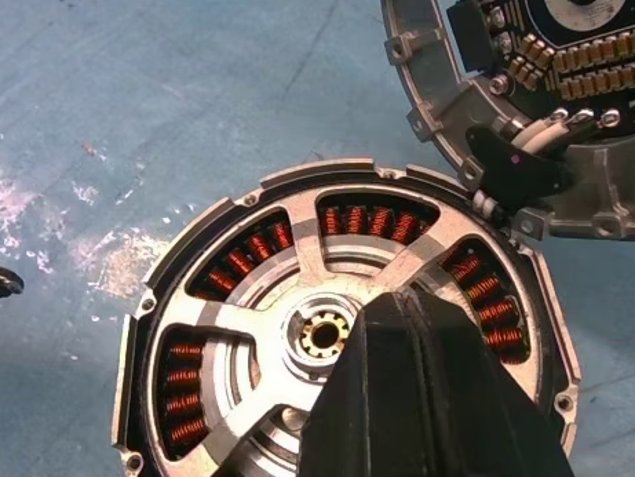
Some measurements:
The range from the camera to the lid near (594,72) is 93 millimetres.
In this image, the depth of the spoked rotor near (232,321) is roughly 121 millimetres.
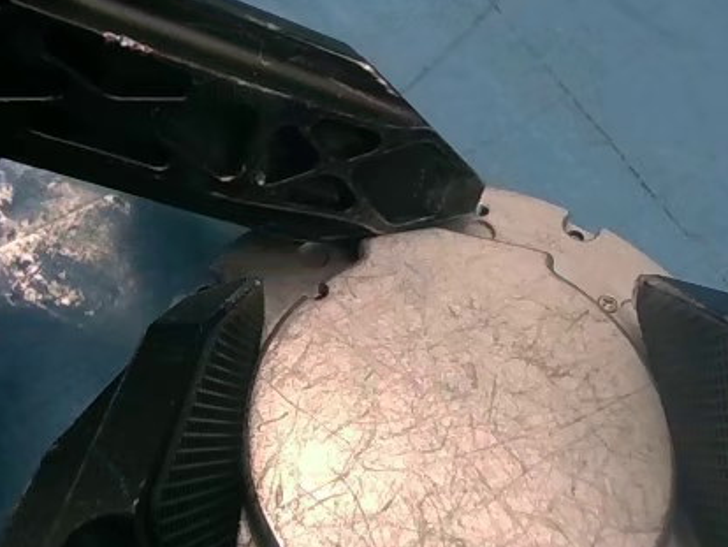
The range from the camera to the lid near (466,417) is 89 millimetres.
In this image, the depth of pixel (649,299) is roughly 99 millimetres.
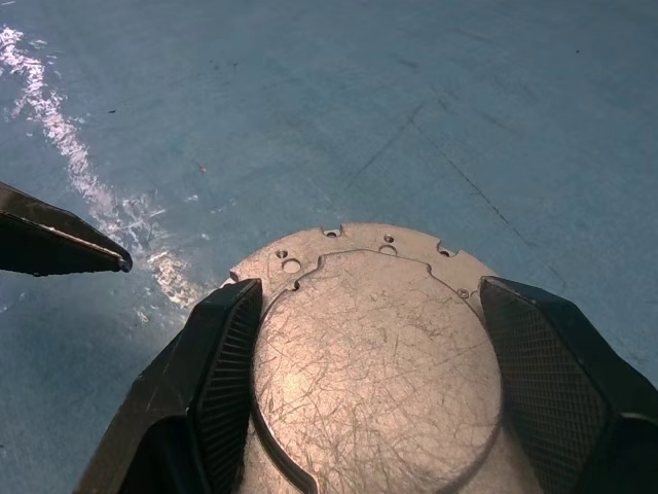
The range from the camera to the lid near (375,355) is 89 millimetres.
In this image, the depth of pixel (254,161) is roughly 196 millimetres.
